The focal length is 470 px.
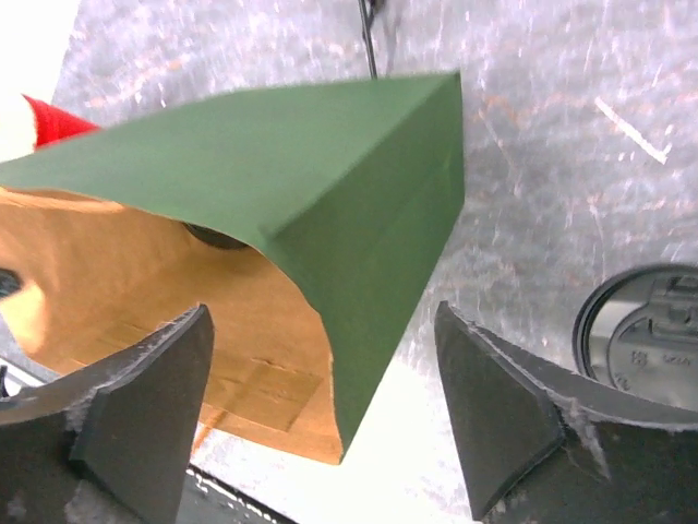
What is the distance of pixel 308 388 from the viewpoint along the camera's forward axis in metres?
0.242

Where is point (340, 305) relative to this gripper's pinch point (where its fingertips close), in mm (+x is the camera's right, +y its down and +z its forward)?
(5, 0, 39)

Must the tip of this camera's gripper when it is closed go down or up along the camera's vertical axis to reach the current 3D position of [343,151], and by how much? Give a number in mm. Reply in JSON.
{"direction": "up", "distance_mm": 68}

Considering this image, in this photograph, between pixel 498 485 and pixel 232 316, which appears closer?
pixel 498 485

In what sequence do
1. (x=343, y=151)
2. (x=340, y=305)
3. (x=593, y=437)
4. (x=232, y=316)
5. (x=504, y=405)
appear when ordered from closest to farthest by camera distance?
1. (x=593, y=437)
2. (x=504, y=405)
3. (x=340, y=305)
4. (x=343, y=151)
5. (x=232, y=316)

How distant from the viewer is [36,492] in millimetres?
59

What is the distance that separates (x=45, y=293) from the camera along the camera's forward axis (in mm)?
282

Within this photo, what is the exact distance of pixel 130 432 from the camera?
0.086m

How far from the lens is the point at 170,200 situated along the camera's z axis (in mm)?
174

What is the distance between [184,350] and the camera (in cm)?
11.9

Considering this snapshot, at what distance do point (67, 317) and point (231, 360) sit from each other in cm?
11.7

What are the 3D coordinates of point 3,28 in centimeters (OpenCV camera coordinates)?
(-50.2, -33.9, 65.8)

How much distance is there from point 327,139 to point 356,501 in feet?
1.042

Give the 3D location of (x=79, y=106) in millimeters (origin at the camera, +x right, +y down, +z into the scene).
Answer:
(-375, -216, 635)

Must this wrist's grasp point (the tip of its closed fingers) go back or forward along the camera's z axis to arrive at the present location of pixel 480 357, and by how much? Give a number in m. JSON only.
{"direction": "back", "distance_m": 0.041}

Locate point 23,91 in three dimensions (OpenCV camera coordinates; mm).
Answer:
(-499, -262, 696)

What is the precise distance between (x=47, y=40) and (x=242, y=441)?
67.3 centimetres

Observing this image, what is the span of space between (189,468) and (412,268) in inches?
13.79

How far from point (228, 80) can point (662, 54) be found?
413 mm

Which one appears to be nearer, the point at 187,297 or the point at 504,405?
the point at 504,405

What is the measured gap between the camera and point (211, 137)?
26.0cm

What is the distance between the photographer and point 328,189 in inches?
7.09

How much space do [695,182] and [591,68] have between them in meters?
0.117

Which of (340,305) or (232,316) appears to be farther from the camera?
(232,316)

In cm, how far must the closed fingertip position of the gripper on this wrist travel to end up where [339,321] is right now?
3.7

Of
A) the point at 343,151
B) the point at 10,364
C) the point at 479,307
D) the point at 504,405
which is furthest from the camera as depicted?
the point at 10,364

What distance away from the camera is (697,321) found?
232 mm
